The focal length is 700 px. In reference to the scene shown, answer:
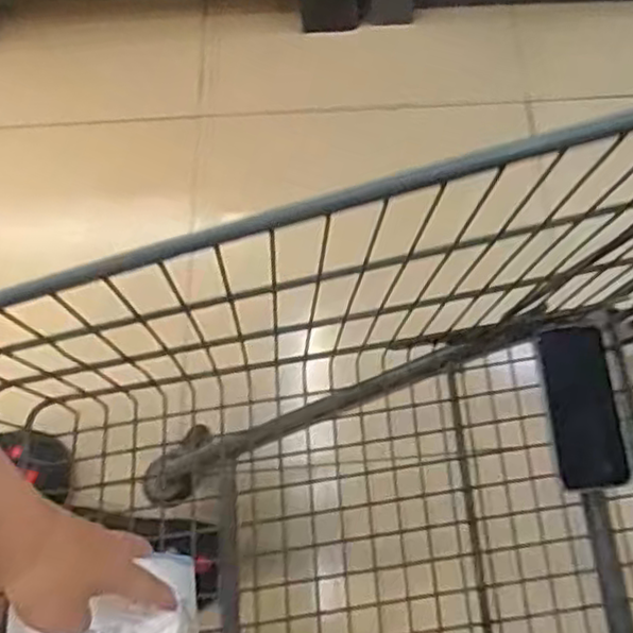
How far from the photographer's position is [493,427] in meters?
0.66

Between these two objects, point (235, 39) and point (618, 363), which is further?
point (235, 39)

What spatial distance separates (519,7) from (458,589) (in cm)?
109.6

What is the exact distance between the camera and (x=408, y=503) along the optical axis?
644 mm

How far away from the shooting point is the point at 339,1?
120.0 cm

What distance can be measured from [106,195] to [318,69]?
0.46m

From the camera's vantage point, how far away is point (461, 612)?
2.033ft

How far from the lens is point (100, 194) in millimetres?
1350

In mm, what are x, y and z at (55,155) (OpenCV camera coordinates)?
(-461, -298, 1323)

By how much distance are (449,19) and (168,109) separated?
552mm

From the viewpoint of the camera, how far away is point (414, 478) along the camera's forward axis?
25.56 inches

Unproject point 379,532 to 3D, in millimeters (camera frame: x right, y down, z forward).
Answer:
(59, 179, 639)

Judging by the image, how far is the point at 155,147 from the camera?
1.32 metres

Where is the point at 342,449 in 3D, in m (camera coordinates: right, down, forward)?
(0.028, 0.114, 0.663)

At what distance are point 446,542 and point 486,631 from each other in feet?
0.24

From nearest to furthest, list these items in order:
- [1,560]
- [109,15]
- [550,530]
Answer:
[1,560]
[550,530]
[109,15]

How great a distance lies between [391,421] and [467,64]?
0.87 meters

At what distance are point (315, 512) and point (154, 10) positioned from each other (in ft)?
3.21

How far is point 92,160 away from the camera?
1.33 metres

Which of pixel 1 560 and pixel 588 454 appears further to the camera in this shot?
pixel 588 454

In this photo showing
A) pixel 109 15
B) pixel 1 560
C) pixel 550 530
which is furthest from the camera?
pixel 109 15

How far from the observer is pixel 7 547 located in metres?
0.41

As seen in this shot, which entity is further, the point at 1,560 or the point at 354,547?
the point at 354,547
